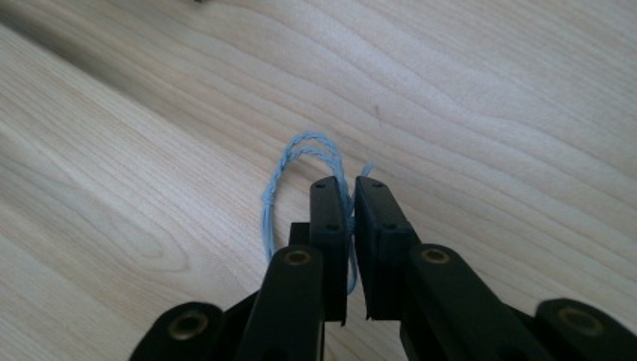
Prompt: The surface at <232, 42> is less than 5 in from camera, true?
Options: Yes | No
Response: No

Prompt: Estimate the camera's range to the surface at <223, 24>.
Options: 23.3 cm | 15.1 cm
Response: 15.1 cm

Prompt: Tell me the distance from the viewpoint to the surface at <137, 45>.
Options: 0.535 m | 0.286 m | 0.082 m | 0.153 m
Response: 0.153 m

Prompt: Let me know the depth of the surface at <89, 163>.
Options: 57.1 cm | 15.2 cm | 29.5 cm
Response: 15.2 cm

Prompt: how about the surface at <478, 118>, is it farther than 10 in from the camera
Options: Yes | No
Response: No

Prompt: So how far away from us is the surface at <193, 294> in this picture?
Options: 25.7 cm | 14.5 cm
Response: 14.5 cm

